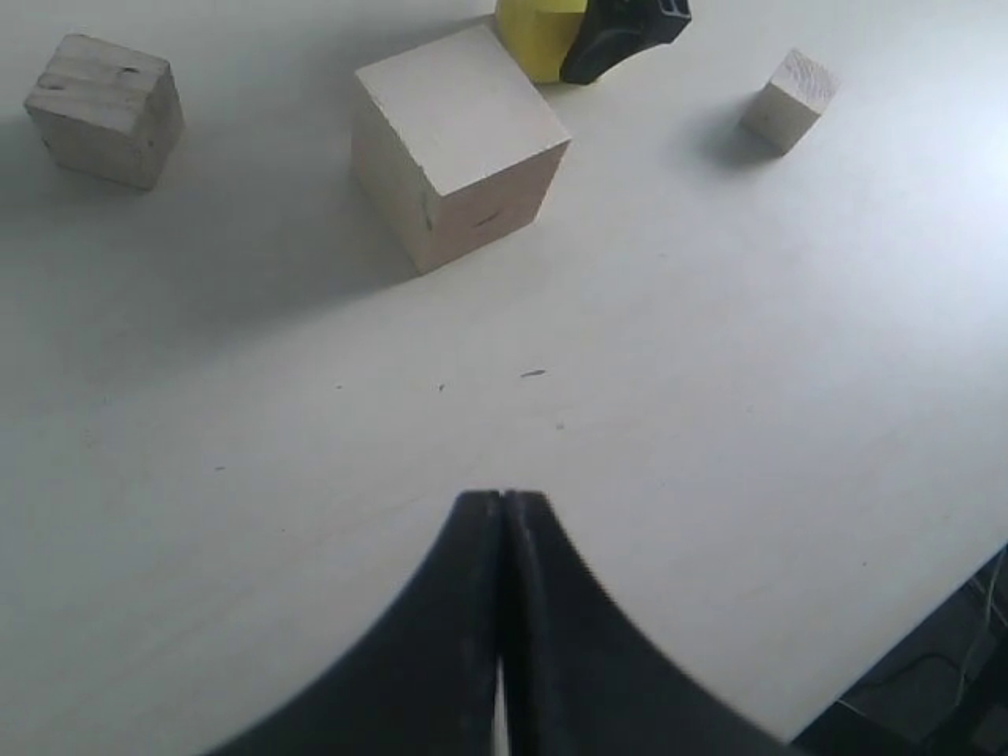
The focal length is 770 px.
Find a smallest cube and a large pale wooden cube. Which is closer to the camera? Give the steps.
Smallest cube: pixel (789, 106), depth ~ 48.8 cm
Large pale wooden cube: pixel (460, 145), depth ~ 37.1 cm
Comparison: 37.1 < 48.8
Closer to the camera: large pale wooden cube
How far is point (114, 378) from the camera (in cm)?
37.6
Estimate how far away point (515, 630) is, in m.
0.091
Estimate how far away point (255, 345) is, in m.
0.396
